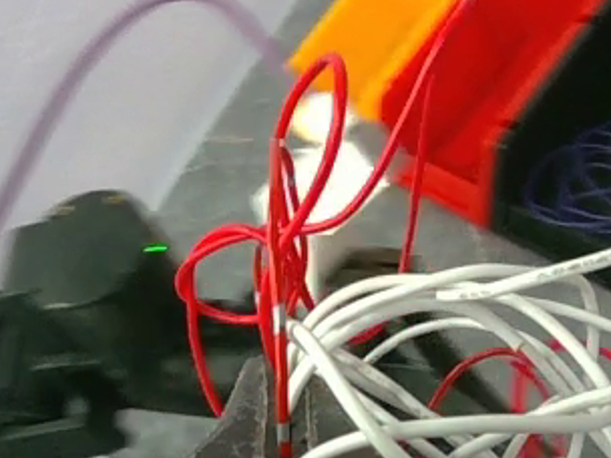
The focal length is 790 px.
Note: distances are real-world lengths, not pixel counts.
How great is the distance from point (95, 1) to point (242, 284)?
342 millimetres

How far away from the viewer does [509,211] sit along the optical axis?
0.530 meters

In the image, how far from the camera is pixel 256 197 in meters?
0.753

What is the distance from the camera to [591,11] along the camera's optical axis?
0.530m

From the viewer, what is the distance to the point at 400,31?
741 mm

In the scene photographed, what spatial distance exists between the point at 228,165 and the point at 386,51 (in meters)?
0.198

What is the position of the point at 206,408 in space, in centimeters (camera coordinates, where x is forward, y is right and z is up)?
(34.8, -4.5, -8.1)

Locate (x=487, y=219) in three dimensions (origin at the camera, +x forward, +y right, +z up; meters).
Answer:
(0.550, 0.126, 0.006)

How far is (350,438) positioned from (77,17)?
2.589 feet

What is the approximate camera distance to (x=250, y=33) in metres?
0.941

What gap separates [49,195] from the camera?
0.843 m

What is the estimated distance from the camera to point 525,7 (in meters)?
0.616

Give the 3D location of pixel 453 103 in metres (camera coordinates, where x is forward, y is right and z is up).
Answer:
(0.644, 0.119, 0.100)

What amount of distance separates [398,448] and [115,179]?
0.827 meters

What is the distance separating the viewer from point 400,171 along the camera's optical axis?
615mm

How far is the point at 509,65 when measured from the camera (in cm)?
65.4

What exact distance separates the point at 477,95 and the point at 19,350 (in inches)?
17.28

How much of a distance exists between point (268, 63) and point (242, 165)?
0.134 m
